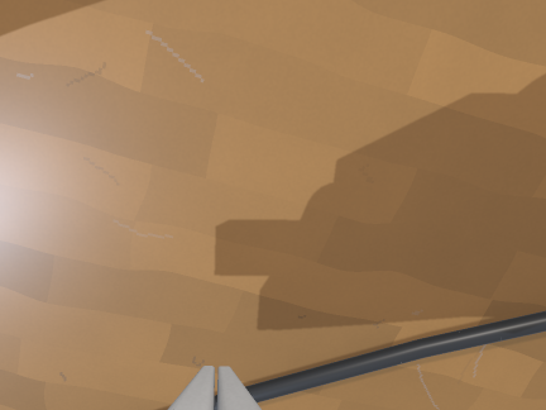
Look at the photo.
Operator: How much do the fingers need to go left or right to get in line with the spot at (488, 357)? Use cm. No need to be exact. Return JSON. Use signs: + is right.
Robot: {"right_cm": 8}
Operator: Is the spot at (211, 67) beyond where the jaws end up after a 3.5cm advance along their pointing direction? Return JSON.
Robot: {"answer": false}
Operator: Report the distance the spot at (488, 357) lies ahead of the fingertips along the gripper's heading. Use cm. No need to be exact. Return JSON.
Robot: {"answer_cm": 2}
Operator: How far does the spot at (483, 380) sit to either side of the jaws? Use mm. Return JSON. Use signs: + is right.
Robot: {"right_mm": 83}
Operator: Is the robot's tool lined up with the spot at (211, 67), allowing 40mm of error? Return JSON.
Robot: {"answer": false}
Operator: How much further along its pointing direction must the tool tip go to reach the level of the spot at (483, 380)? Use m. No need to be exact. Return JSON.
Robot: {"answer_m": 0.02}
